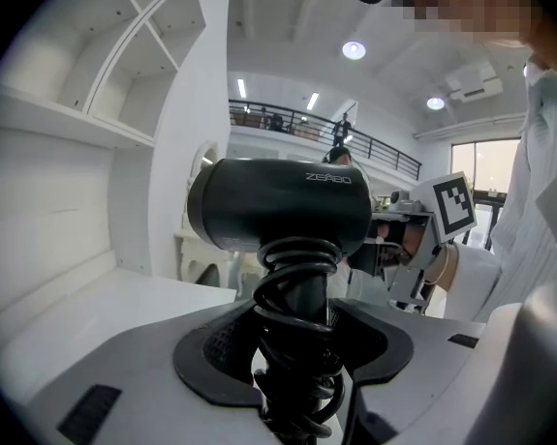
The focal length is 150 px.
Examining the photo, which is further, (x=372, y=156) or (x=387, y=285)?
(x=372, y=156)

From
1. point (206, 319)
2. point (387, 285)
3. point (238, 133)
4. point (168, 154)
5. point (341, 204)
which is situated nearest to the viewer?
point (206, 319)

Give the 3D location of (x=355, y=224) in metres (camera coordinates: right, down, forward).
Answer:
(0.052, 0.001, 0.091)

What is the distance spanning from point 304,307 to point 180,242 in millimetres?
1365

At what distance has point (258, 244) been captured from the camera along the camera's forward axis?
0.338 feet

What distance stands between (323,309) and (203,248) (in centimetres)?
119.5

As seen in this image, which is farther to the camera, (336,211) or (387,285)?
(387,285)

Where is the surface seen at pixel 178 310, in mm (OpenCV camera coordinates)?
(-328, 279, 384)

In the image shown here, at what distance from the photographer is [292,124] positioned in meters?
3.533

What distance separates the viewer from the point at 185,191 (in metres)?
1.129

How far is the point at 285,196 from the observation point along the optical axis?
0.094 meters

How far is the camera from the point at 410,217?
122mm

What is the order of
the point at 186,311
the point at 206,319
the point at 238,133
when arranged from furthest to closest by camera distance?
1. the point at 238,133
2. the point at 186,311
3. the point at 206,319

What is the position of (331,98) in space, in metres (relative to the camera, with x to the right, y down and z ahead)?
(1.544, -3.838, 3.518)

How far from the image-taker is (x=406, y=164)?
148.83 inches

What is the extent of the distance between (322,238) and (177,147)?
3.965 ft

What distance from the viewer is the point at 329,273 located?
9.4 cm

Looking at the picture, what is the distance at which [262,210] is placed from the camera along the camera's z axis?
0.313 feet

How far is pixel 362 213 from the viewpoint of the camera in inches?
3.53

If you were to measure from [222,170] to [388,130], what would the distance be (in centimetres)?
586.1

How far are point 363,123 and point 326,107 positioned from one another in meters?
1.235

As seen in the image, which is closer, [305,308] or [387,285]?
[305,308]

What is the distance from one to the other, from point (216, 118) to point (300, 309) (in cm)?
189.9
